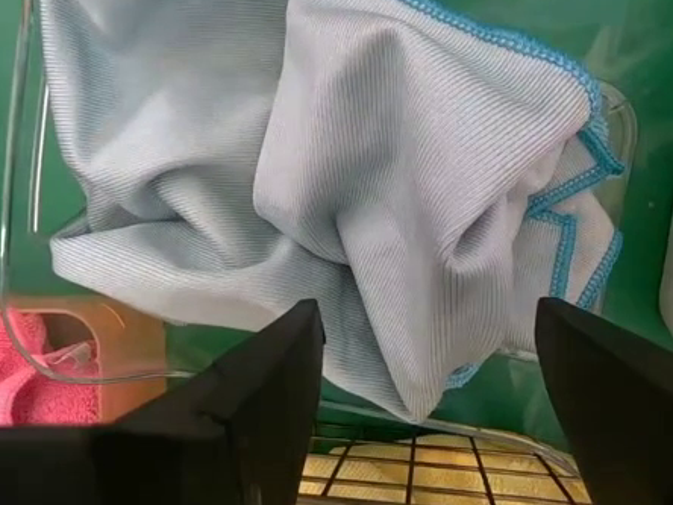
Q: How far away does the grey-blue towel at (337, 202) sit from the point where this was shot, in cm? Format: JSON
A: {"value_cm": 16}
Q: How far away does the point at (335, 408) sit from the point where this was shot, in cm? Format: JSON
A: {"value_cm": 27}
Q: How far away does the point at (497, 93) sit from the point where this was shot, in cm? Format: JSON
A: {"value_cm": 13}
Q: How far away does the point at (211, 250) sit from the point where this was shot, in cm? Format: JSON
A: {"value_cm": 18}
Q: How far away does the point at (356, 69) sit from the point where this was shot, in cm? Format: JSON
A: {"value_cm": 14}
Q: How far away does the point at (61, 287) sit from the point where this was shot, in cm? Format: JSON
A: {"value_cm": 29}
